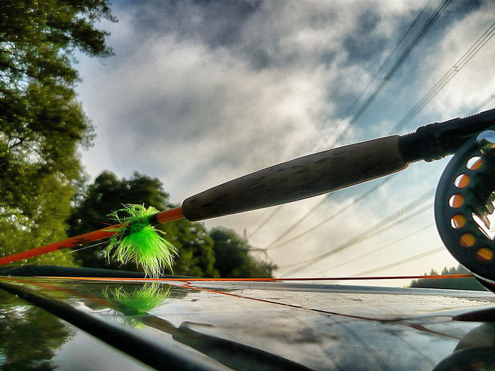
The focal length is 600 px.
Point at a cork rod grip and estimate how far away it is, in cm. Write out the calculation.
Location: (297, 179)
Endpoints: (182, 211), (400, 153)
Apparent size = sqrt((400 - 182)^2 + (211 - 153)^2) = 226 px
Actual size ≈ 16.0 cm
Distance from the camera = focal length * actual size / apparent size = 600 * 16.0 / 226 = 42.5 cm
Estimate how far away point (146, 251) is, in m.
0.60
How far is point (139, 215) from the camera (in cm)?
60.5
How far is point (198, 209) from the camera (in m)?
0.50
